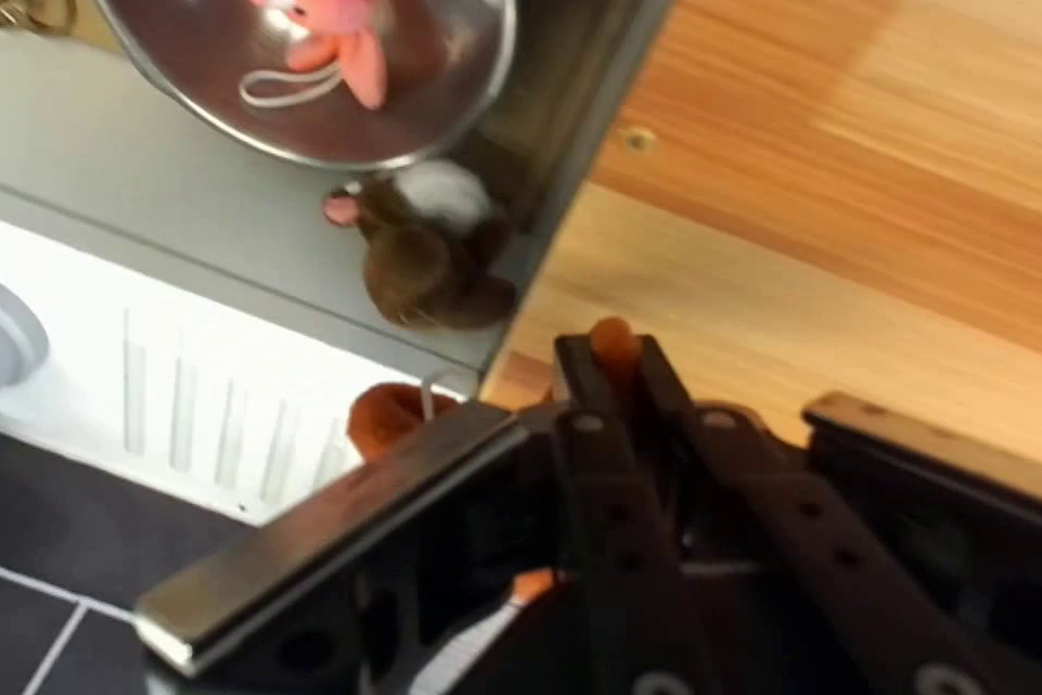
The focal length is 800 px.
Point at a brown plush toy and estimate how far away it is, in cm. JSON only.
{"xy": [426, 216], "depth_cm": 23.3}
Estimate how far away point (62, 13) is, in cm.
29.7
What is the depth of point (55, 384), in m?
0.289
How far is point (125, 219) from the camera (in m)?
0.255
